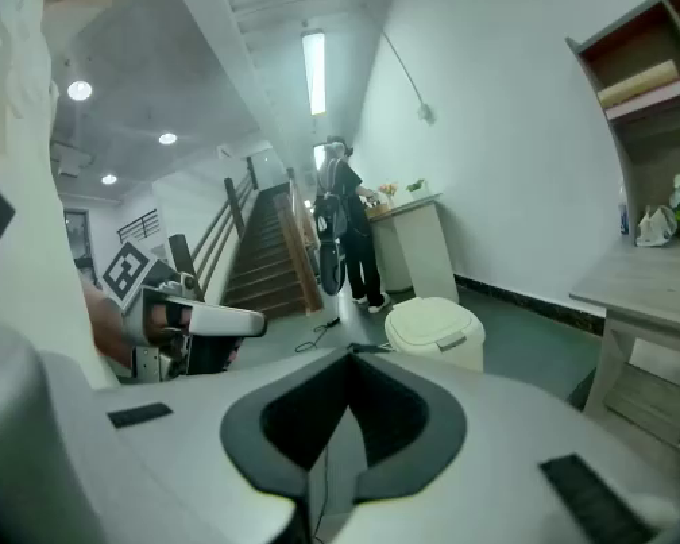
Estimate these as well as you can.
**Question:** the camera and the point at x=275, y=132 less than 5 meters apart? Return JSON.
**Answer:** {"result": true}

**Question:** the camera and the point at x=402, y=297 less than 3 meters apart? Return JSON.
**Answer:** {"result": true}

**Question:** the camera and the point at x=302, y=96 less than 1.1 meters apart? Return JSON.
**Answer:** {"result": false}

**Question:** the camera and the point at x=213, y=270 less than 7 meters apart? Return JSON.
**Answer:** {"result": true}

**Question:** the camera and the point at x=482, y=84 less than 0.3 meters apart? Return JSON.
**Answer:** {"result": false}

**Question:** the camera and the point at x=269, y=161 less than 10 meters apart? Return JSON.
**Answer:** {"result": true}

